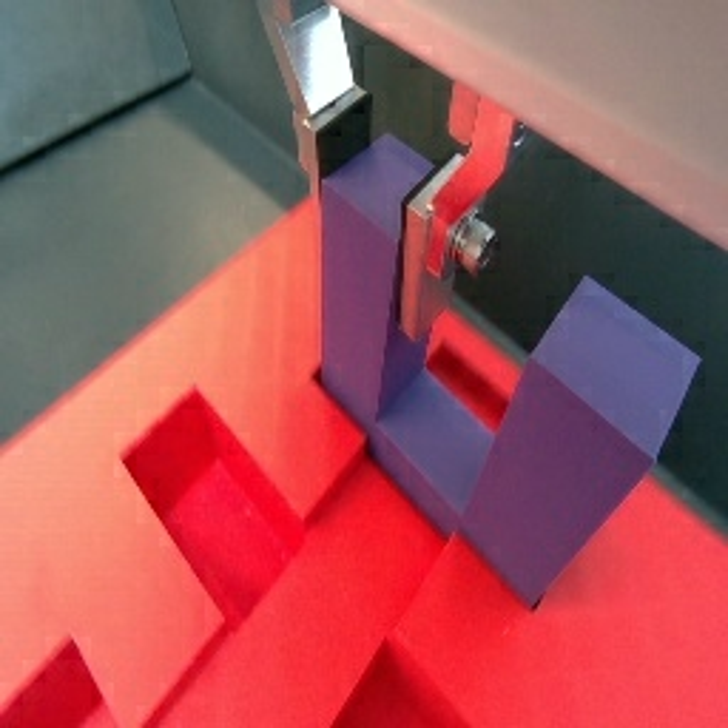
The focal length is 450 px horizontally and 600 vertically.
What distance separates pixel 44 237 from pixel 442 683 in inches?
12.12

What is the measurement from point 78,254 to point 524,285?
27.6 cm

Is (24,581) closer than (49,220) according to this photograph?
Yes

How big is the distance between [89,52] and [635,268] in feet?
1.298

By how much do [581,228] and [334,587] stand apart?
0.179 metres

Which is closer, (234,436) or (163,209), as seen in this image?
(234,436)

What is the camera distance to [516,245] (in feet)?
0.813

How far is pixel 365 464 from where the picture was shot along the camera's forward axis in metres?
0.176

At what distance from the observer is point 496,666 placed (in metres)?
0.135

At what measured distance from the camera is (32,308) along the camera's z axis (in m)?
0.260

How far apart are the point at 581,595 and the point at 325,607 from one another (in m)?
0.085

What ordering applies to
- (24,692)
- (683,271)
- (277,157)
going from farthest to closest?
(277,157), (683,271), (24,692)

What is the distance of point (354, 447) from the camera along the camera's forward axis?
168 mm

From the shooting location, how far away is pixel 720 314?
0.199m

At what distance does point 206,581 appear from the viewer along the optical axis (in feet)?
0.601

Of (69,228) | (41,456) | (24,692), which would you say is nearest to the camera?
(24,692)

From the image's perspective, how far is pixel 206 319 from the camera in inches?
7.64

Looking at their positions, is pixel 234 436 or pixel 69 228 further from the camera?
pixel 69 228

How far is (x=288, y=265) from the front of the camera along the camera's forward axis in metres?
0.211

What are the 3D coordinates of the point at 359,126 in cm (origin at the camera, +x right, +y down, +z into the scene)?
(0.1, -5.5, 13.6)

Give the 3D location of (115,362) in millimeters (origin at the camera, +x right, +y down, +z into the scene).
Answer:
(-99, 0, 181)

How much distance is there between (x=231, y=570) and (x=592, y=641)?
136mm

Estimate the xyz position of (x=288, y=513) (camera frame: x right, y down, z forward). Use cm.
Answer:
(-2.5, 4.1, 16.4)
